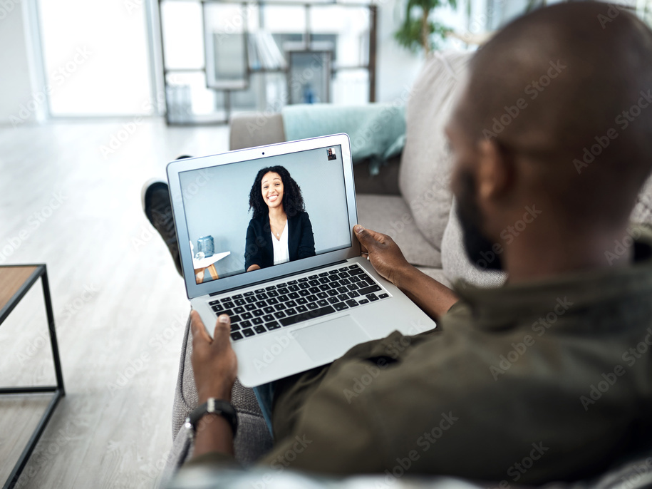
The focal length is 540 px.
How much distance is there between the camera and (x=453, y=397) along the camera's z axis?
19.9 inches

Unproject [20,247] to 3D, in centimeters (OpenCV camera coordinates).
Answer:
(-144, 2, 255)

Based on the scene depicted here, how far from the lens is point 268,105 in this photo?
4.94m

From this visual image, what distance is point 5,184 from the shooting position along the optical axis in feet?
11.0

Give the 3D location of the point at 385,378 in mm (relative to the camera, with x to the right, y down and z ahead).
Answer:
(61, 137, 555)

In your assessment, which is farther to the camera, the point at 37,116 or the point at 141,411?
the point at 37,116

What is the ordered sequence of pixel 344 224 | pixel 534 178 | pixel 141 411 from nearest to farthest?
pixel 534 178, pixel 344 224, pixel 141 411

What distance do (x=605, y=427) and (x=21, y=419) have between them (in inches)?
61.0

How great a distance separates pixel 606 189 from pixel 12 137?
4796 millimetres

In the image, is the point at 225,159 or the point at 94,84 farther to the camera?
the point at 94,84

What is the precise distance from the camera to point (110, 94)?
4978 millimetres

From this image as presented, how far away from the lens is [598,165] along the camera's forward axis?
0.52 metres

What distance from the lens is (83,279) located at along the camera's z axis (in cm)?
228

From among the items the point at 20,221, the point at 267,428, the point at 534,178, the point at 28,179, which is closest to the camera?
the point at 534,178

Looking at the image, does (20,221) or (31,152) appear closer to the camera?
(20,221)

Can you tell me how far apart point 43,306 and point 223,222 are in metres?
1.39

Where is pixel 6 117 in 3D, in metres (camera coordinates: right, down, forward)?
(-2.79, -1.11, 4.75)

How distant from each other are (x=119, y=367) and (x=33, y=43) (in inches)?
160

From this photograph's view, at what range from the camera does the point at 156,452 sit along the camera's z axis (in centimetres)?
143

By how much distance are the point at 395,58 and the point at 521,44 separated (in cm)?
485

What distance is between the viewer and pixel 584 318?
50 centimetres

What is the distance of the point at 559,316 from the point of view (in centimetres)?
51

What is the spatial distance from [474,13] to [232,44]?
7.83ft
